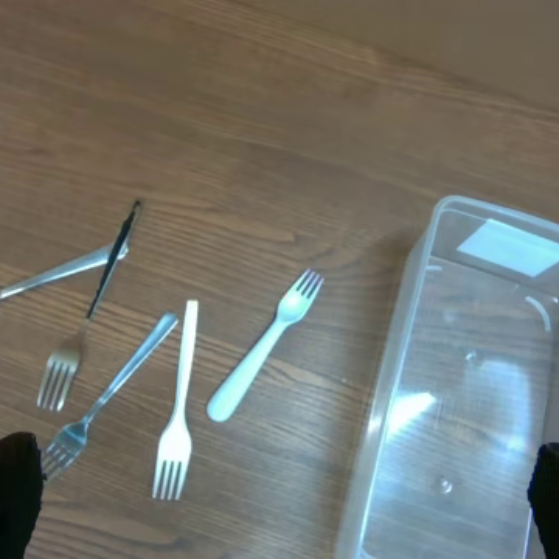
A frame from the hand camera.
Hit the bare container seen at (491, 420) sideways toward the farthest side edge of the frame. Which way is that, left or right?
left
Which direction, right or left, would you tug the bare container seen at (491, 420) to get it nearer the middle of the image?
left
